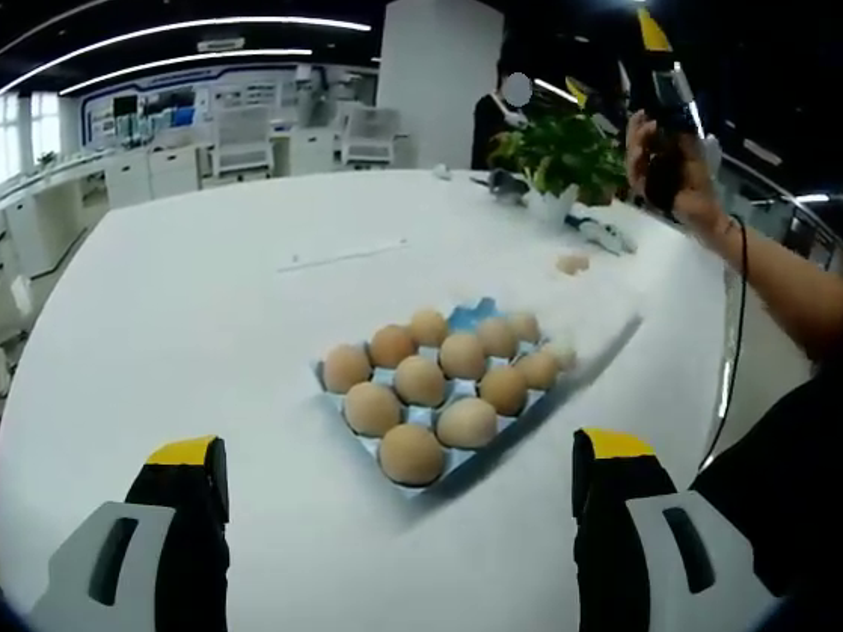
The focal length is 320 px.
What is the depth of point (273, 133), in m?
2.29
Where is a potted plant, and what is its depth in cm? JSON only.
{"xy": [570, 163], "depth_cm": 66.0}
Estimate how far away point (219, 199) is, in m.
0.73
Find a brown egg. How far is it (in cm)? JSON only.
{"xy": [373, 408], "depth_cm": 21.8}
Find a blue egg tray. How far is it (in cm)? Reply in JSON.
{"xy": [466, 317], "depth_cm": 36.4}
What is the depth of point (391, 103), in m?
3.29
